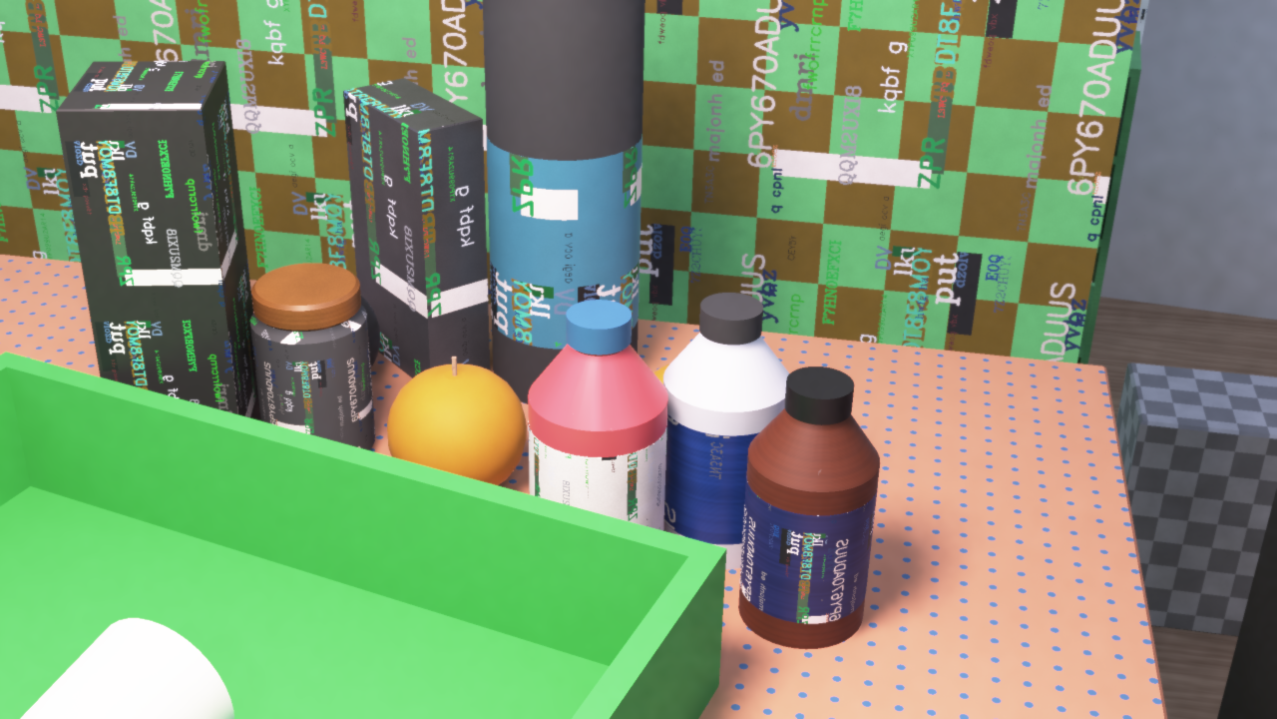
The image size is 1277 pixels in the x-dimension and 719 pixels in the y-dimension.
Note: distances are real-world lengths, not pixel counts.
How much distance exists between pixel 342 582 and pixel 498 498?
0.112 m

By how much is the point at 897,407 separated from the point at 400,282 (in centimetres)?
30.3

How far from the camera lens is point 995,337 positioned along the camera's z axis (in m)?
1.186

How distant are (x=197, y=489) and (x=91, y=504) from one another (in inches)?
3.08

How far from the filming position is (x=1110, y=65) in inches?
42.29

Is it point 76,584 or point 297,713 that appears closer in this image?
point 297,713

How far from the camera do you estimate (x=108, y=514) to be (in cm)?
79.3

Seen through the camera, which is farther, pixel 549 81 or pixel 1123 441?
pixel 1123 441

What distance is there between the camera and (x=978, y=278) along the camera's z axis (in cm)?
116.6

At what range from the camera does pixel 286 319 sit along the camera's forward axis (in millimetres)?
789

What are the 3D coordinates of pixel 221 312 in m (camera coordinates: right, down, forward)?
(-0.207, -0.024, 0.765)

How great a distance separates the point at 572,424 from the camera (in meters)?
0.696

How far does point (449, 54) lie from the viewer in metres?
1.160

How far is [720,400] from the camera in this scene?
72.5 centimetres

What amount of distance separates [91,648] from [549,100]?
0.367 m

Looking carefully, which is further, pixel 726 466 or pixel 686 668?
pixel 726 466

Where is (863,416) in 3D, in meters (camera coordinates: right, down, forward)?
(0.132, 0.034, 0.903)
